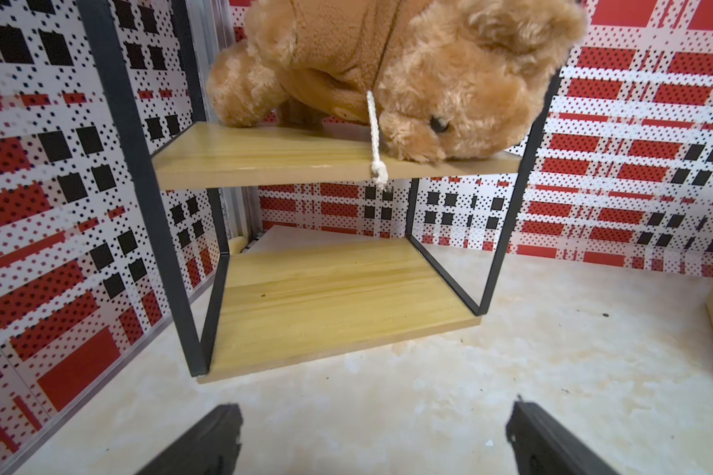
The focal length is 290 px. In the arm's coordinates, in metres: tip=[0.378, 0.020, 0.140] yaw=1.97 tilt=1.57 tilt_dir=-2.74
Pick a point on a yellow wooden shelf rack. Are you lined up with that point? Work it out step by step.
Yellow wooden shelf rack: at (323, 293)
Going straight down, the gripper lands: below the picture
Offset right in the picture ≈ -0.056 m
Offset up in the picture ≈ 0.233 m
Picture right, in the arm's axes = (cos(yaw), sin(yaw)) = (cos(1.97), sin(1.97)) = (-0.389, 0.921)
Picture up, in the arm's axes = (-sin(yaw), cos(yaw)) = (-0.921, -0.389)
Move = offset right × picture right + offset up × picture up = -0.056 × (-0.389, 0.921) + 0.233 × (-0.921, -0.389) = (-0.193, -0.142) m
Goal = tip + move = (0.378, 0.020) + (-0.193, -0.142) = (0.185, -0.122) m
Distance to move = √((-0.193)² + (-0.142)²) = 0.240 m
Lined up (within 0.02 m)? 0.240 ≥ 0.02, so no
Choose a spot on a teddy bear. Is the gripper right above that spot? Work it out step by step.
Teddy bear: at (404, 73)
Going straight down, the gripper lands: below the picture
Offset right in the picture ≈ 0.015 m
Offset up in the picture ≈ 0.157 m
Picture right, in the arm's axes = (cos(yaw), sin(yaw)) = (cos(1.97), sin(1.97)) = (-0.389, 0.921)
Picture up, in the arm's axes = (-sin(yaw), cos(yaw)) = (-0.921, -0.389)
Move = offset right × picture right + offset up × picture up = 0.015 × (-0.389, 0.921) + 0.157 × (-0.921, -0.389) = (-0.150, -0.047) m
Goal = tip + move = (0.378, 0.020) + (-0.150, -0.047) = (0.228, -0.027) m
Distance to move = √((-0.150)² + (-0.047)²) = 0.157 m
Lined up (within 0.02 m)? 0.157 ≥ 0.02, so no
